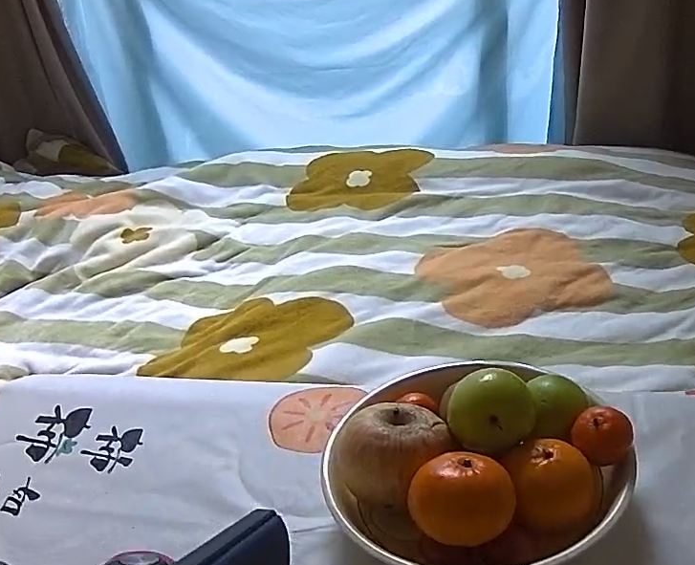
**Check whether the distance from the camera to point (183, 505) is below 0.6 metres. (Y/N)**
Y

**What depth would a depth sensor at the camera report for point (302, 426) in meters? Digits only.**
0.539

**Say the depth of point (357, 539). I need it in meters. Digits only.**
0.392

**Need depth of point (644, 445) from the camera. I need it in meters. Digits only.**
0.465

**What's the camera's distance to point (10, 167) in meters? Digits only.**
1.719

